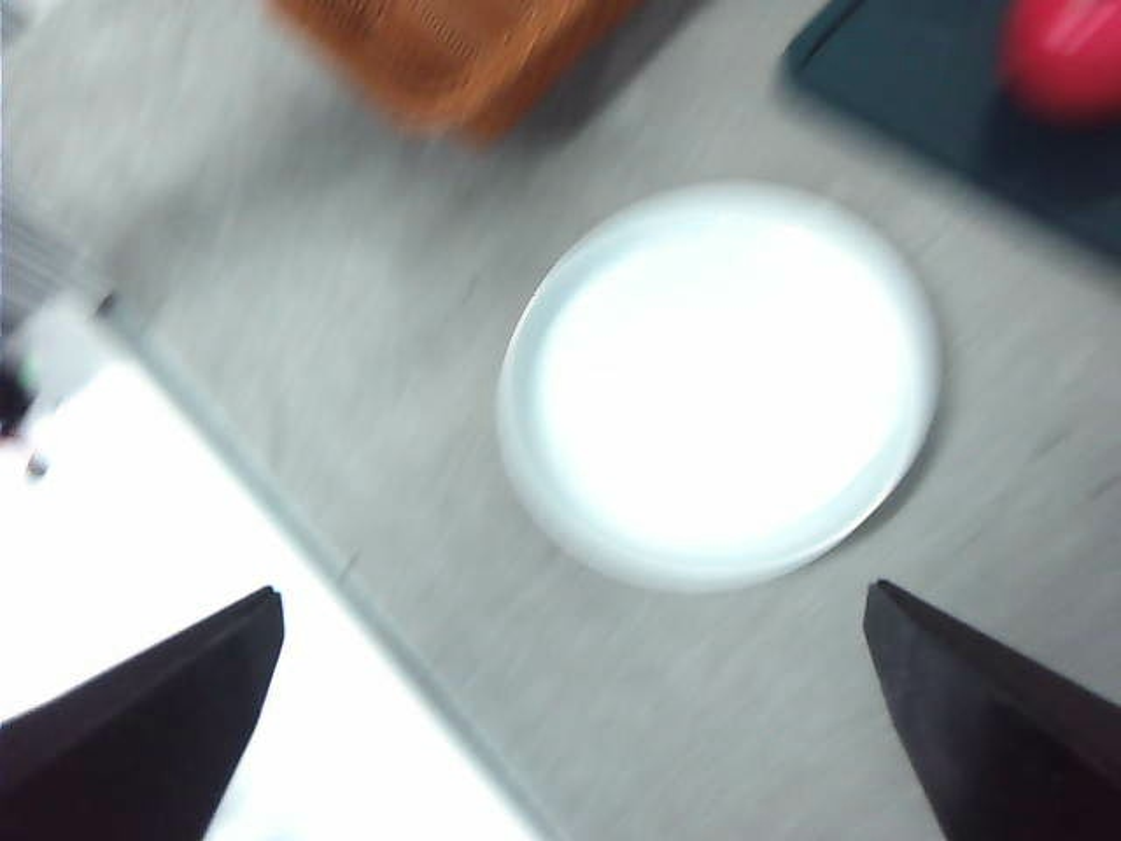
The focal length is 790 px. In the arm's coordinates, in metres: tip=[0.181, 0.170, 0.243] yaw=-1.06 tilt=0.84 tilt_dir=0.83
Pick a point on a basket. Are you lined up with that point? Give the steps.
Basket: at (433, 60)
Where the gripper would land if it went straight down: (754, 706)
Gap right in the picture ≈ -0.155 m
Gap up in the picture ≈ 0.364 m
Picture right, in the arm's axes = (cos(yaw), sin(yaw)) = (cos(-1.06), sin(-1.06)) = (0.489, -0.872)
Picture up, in the arm's axes = (-sin(yaw), cos(yaw)) = (0.872, 0.489)
Move = gap right × picture right + gap up × picture up = -0.155 × (0.489, -0.872) + 0.364 × (0.872, 0.489) = (0.242, 0.313) m
Target = tip + move = (0.181, 0.170) + (0.242, 0.313) = (0.423, 0.483) m
Length of the move = √(0.242² + 0.313²) = 0.396 m
Lined up (within 0.02 m)? 0.396 ≥ 0.02, so no
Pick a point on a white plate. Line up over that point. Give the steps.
White plate: at (719, 389)
Where the gripper would land if it went straight down: (754, 706)
Gap right in the picture ≈ -0.003 m
Gap up in the picture ≈ 0.134 m
Picture right, in the arm's axes = (cos(yaw), sin(yaw)) = (cos(-1.06), sin(-1.06)) = (0.489, -0.872)
Picture up, in the arm's axes = (-sin(yaw), cos(yaw)) = (0.872, 0.489)
Move = gap right × picture right + gap up × picture up = -0.003 × (0.489, -0.872) + 0.134 × (0.872, 0.489) = (0.115, 0.068) m
Target = tip + move = (0.181, 0.170) + (0.115, 0.068) = (0.296, 0.238) m
Length of the move = √(0.115² + 0.068²) = 0.134 m
Already lined up (within 0.02 m)? 0.134 ≥ 0.02, so no
